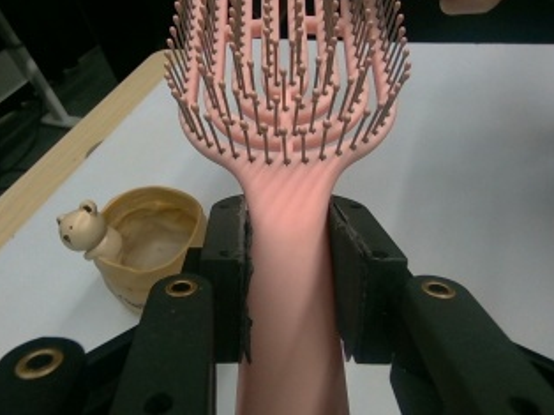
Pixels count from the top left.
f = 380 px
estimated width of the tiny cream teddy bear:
0.9 in.
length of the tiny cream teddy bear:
1.4 in.
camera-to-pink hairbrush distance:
3.7 in.
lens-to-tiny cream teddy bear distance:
8.7 in.
